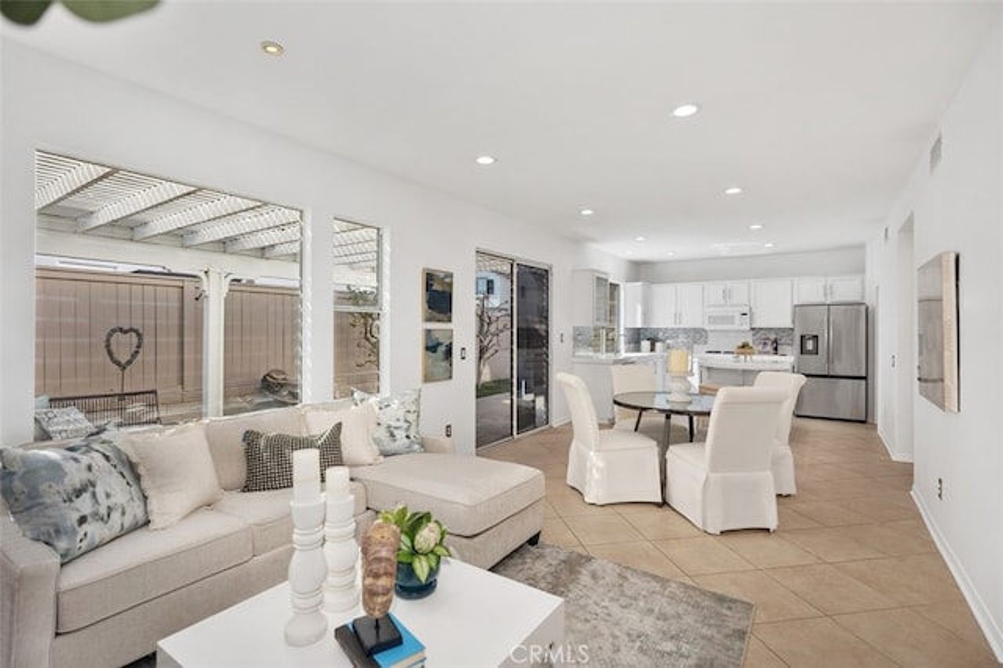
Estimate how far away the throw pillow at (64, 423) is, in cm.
247.1
